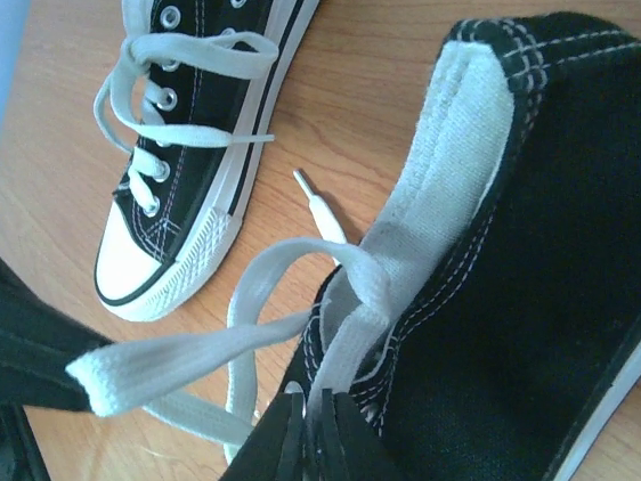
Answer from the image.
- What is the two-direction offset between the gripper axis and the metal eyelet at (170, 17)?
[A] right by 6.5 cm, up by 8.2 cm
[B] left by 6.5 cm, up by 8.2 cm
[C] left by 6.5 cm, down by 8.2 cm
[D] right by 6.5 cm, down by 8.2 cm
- [B]
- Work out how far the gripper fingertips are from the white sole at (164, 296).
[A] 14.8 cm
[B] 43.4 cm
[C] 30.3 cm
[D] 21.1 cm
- [A]
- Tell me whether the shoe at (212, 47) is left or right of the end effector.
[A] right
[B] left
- [B]
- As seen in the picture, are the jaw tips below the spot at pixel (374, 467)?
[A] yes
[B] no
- [B]
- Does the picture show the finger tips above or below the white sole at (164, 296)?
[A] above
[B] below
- [B]
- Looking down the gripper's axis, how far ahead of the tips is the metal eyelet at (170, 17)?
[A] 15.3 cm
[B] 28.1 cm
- [A]
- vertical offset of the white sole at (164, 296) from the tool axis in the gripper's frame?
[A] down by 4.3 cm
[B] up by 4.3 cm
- [A]
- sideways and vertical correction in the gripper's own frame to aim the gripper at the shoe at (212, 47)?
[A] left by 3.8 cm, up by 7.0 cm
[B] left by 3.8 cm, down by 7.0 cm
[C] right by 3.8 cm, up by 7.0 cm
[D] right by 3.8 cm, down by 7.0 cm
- [A]
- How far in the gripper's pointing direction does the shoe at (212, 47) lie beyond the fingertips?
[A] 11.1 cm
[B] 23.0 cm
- [A]
